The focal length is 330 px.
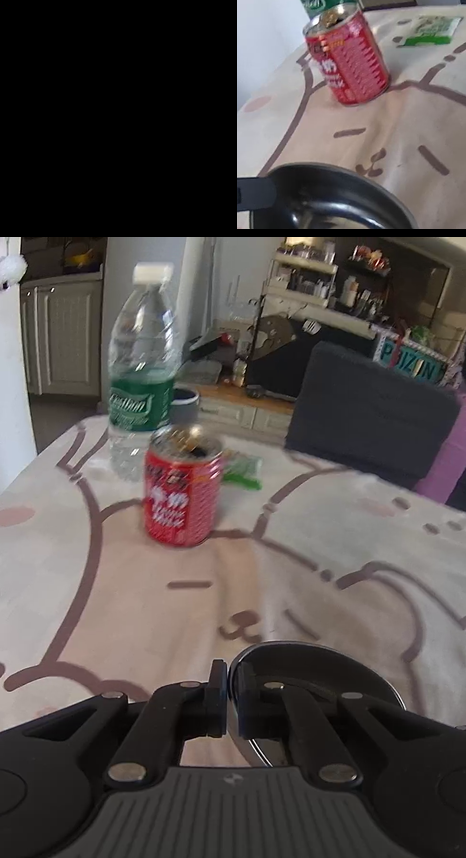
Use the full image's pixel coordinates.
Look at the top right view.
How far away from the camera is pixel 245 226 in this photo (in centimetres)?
28.9

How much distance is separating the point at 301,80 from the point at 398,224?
0.320 meters

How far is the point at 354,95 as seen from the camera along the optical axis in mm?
340

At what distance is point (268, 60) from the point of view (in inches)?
39.87

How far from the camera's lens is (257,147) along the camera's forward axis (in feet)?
1.238

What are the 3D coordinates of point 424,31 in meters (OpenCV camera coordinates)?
(0.089, -0.109, 0.408)

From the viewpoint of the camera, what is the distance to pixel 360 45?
1.034 ft

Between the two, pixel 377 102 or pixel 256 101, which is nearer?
pixel 377 102

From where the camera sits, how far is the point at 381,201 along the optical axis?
0.171m

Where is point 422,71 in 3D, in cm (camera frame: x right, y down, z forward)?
(7.4, -4.7, 34.4)

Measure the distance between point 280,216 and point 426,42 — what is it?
0.280 m

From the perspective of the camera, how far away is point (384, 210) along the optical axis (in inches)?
6.74

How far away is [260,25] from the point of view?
3.186 ft

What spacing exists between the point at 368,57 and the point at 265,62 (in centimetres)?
74.4

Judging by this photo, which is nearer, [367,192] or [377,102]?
[367,192]

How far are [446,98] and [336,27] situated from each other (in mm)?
123

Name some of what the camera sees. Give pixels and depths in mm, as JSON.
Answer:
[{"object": "green packet", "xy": [430, 29], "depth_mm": 406}, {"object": "red can", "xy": [349, 55], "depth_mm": 314}]

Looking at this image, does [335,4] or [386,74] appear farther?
[335,4]
